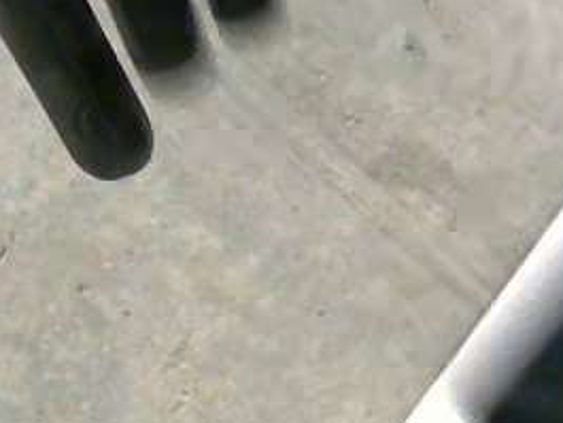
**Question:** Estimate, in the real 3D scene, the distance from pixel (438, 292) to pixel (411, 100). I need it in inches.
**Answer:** It comes to 5.1 in.

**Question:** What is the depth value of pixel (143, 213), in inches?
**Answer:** Roughly 20.6 in.

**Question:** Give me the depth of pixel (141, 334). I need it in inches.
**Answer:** 20.4 in from the camera.

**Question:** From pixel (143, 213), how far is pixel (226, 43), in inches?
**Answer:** Straight line: 4.8 in.

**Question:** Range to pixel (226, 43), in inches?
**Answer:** 21.3 in from the camera.

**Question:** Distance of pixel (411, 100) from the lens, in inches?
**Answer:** Maybe 21.9 in.

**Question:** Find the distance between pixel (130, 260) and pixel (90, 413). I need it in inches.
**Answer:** They're about 3.7 in apart.

